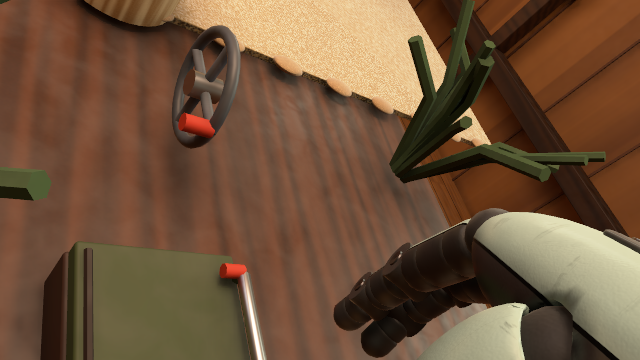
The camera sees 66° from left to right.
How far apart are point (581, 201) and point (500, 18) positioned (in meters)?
1.282

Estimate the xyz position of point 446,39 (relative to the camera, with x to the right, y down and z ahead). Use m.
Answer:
(0.822, -0.913, 3.186)

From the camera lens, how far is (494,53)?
2689 mm

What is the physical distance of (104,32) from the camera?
587 millimetres

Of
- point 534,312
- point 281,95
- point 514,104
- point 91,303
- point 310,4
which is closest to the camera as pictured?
point 534,312

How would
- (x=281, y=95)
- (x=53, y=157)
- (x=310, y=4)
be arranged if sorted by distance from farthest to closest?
1. (x=310, y=4)
2. (x=281, y=95)
3. (x=53, y=157)

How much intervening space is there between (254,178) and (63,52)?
0.818 ft

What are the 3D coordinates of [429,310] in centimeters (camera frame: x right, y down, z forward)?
(3.7, 4.4, 16.4)

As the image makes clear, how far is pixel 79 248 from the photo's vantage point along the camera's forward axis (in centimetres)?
33.7

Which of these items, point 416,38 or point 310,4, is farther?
point 310,4

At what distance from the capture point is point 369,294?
15.9cm

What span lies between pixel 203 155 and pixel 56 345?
0.287m

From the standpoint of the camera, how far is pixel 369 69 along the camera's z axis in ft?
3.301

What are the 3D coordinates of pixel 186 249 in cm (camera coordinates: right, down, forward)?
(-13.0, 6.8, 47.8)

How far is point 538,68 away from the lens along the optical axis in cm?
267.6

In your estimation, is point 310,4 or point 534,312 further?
point 310,4

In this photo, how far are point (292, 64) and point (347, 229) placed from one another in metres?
0.286

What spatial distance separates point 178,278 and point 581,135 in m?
2.515

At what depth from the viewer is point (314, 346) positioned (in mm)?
507

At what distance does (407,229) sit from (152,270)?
47.3cm

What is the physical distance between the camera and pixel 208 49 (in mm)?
704

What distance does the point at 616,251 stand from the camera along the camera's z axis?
0.252ft

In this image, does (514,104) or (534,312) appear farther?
(514,104)
